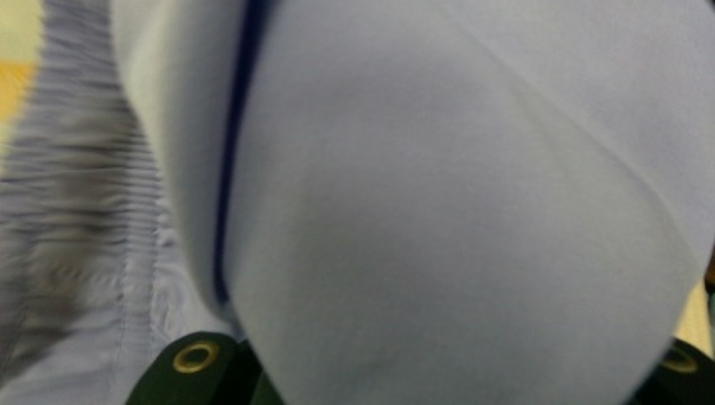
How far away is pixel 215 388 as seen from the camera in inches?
2.23

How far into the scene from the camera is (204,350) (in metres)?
0.07

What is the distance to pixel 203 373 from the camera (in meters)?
0.06

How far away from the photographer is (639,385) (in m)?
0.06

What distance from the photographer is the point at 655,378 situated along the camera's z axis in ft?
0.19

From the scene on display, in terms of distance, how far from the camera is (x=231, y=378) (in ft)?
0.20
